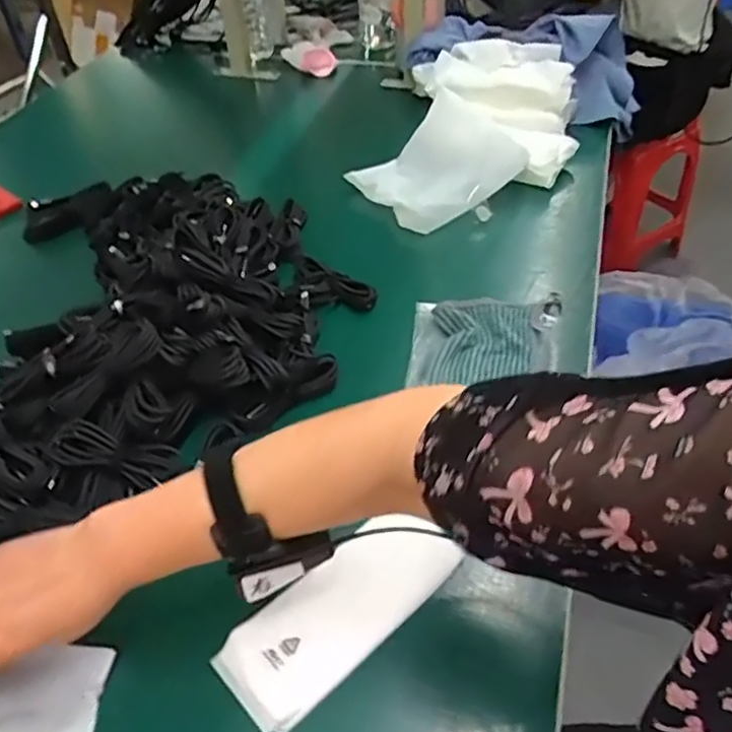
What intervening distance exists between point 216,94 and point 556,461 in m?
1.241

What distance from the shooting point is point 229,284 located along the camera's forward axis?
0.671 meters

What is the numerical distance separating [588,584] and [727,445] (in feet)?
0.414

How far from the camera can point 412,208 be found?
0.807 metres

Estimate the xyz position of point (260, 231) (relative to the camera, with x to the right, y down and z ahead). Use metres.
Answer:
(-0.126, -0.160, 0.777)

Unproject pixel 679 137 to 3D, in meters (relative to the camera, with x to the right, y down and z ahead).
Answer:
(0.788, -0.574, 1.638)

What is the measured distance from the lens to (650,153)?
1.668 m

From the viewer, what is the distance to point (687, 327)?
1335 millimetres

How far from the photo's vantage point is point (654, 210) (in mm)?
1867

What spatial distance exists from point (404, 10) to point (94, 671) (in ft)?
3.457

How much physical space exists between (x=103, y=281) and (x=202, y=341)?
0.229 meters

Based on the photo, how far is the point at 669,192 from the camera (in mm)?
1828

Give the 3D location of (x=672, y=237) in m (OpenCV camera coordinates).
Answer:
(0.905, -0.381, 1.925)

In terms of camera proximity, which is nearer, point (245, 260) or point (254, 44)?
point (245, 260)

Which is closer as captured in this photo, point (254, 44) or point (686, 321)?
point (254, 44)

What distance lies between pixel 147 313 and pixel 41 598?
32.0 centimetres

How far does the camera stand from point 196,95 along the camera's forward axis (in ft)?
4.443

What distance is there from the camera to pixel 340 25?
1.325 meters

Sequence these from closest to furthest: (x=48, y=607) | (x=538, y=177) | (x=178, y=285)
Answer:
(x=48, y=607) < (x=178, y=285) < (x=538, y=177)

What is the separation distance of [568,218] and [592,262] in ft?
0.319

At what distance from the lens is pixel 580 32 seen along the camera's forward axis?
0.944 m

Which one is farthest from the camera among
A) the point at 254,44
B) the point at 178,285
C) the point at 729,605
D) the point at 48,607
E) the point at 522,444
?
the point at 254,44

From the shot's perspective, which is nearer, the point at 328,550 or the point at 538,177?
the point at 328,550
